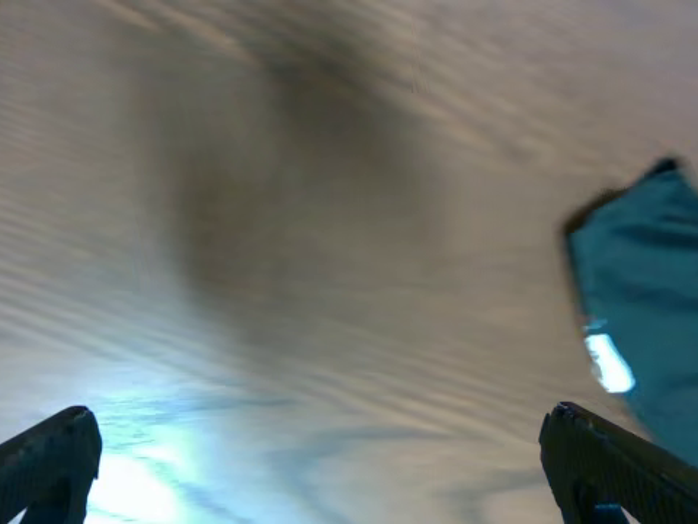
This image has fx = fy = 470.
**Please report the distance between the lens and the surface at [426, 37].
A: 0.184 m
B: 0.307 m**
B

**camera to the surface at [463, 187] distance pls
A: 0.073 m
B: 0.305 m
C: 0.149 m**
B

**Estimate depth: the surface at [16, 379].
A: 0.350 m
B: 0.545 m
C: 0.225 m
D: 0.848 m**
C

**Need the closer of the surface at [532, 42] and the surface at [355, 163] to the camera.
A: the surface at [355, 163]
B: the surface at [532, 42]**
A

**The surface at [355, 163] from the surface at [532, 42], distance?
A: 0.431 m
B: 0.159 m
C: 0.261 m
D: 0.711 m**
B

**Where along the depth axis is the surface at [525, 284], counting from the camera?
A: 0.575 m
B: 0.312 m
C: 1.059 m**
B

